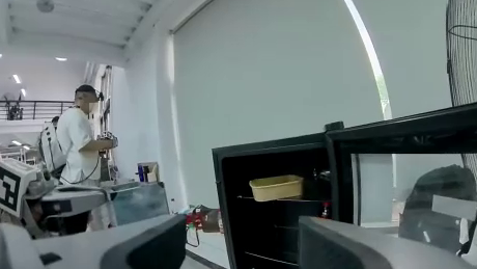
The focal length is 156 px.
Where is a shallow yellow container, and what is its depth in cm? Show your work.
Position in the image: (277, 187)
Edges: (251, 189), (303, 186)
Apparent size = sqrt((303 - 251)^2 + (189 - 186)^2) = 52 px
Actual size ≈ 15.6 cm
Depth = focal length * actual size / apparent size = 156 * 15.6 / 52 = 46.8 cm
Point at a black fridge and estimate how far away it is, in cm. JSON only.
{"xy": [282, 237], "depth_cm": 62.9}
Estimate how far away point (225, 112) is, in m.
1.206
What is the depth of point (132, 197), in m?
1.153
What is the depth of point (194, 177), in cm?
148.6
